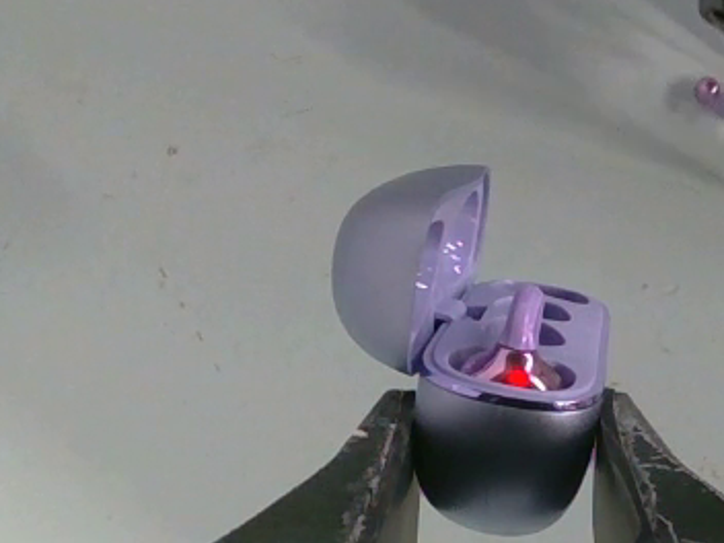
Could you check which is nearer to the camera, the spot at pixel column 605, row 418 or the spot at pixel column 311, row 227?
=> The spot at pixel column 605, row 418
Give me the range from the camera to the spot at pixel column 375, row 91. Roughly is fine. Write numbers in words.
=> Forty-two centimetres
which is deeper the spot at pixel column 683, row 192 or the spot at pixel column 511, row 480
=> The spot at pixel column 683, row 192
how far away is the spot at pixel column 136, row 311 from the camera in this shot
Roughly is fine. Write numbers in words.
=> Thirty-seven centimetres
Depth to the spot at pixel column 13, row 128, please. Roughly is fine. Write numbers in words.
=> Forty-one centimetres
